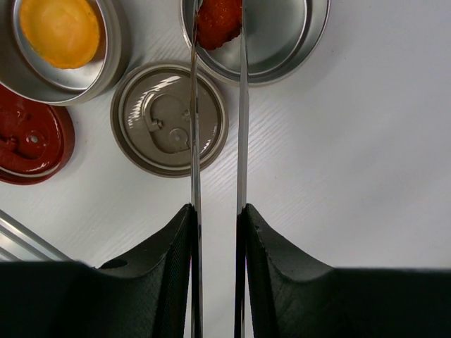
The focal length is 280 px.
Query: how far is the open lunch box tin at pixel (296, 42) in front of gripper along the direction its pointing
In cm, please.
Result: 16.9 cm
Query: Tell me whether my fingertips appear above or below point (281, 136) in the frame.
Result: below
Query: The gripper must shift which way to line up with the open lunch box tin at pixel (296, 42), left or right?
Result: right
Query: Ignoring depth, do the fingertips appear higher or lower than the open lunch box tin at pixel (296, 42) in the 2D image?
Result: lower
